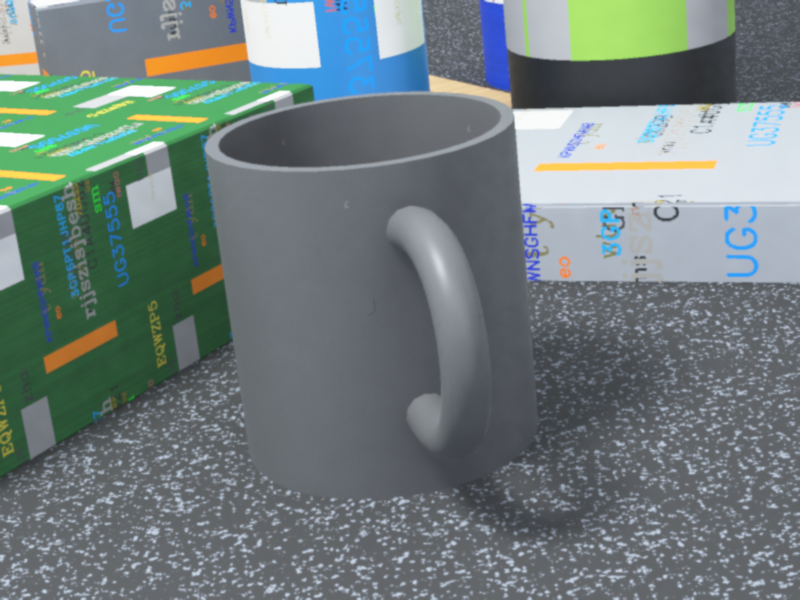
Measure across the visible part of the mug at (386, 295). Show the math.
Actual size ≈ 6.8 cm
Edges: (229, 311), (526, 281)
Apparent size = sqrt((526 - 229)^2 + (311 - 281)^2) = 299 px
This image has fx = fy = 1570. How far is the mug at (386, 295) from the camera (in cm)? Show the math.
Distance = focal length * actual size / apparent size = 1570 * 6.8 / 299 = 35.7 cm
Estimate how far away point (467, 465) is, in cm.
35.0
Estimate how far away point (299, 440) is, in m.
0.35
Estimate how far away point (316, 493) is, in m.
0.35
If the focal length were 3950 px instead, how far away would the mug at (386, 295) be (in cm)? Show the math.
Distance = focal length * actual size / apparent size = 3950 * 6.8 / 299 = 89.8 cm
